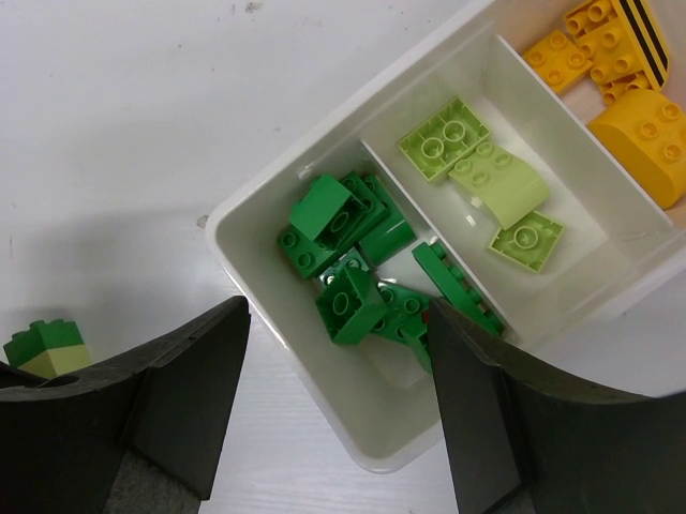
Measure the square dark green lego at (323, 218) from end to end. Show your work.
Actual size ≈ 3.1 cm
Opposite edges: (307, 238), (347, 189)
Size in pixels = √((347 - 307)² + (238 - 189)²) = 63 px
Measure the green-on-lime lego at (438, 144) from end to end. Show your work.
Actual size ≈ 4.5 cm
Opposite edges: (415, 165), (475, 114)
Size in pixels = √((475 - 415)² + (165 - 114)²) = 79 px
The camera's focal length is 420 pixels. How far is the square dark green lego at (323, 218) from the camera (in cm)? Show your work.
Distance from the camera = focal length × actual size / size in pixels = 420 × 3.1 / 63 = 20.7 cm
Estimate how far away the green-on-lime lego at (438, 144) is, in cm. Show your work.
Distance from the camera = focal length × actual size / size in pixels = 420 × 4.5 / 79 = 23.9 cm
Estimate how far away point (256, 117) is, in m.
0.302
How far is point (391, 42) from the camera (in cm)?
29.0
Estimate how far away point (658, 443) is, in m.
0.042
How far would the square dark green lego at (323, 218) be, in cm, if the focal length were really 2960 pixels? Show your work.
Distance from the camera = focal length × actual size / size in pixels = 2960 × 3.1 / 63 = 145.7 cm
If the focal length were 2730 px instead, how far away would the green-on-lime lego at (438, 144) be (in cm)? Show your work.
Distance from the camera = focal length × actual size / size in pixels = 2730 × 4.5 / 79 = 155.5 cm
